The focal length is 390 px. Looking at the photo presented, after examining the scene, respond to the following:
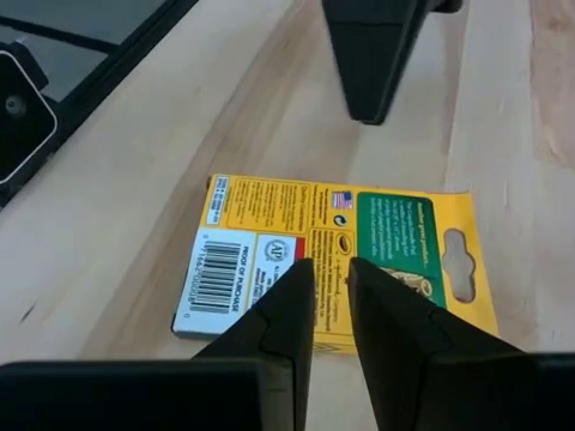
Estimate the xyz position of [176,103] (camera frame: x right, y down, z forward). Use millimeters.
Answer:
(-60, -62, 216)

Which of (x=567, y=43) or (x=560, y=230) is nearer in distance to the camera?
(x=560, y=230)

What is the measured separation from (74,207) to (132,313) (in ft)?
0.197

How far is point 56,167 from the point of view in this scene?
0.188 m

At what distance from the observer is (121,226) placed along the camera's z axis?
0.558ft

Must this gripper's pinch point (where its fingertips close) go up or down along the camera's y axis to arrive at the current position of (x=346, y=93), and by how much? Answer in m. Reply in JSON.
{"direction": "up", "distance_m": 0.063}

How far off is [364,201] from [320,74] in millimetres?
105

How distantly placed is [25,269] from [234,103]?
127 mm

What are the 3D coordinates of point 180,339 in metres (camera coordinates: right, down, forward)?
(-0.039, 0.045, 0.144)

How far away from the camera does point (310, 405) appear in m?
0.132

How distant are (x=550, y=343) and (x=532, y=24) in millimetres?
242

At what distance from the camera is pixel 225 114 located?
21.2cm

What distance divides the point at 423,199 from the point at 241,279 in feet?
0.280

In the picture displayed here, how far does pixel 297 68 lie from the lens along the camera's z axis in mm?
237

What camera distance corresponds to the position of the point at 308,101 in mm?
220

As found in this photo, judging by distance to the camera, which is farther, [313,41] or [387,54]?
[313,41]

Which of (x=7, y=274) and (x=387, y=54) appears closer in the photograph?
(x=387, y=54)

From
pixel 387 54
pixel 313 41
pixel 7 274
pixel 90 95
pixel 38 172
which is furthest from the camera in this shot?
pixel 313 41

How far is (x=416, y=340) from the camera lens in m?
0.065

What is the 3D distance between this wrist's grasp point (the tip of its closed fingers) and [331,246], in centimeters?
4.5

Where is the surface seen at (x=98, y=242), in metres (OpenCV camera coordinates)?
(-0.079, 0.011, 0.165)

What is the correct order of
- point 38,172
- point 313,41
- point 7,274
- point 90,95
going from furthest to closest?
point 313,41 → point 90,95 → point 38,172 → point 7,274

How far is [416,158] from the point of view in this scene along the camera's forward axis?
0.648 ft

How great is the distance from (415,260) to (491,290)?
0.037 m

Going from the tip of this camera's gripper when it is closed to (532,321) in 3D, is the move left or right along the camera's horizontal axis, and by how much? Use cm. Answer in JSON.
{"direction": "right", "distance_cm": 8.2}

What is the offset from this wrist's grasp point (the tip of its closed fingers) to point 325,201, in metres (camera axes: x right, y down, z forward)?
(0.002, -0.024, 0.057)

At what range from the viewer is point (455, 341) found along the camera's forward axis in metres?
0.063
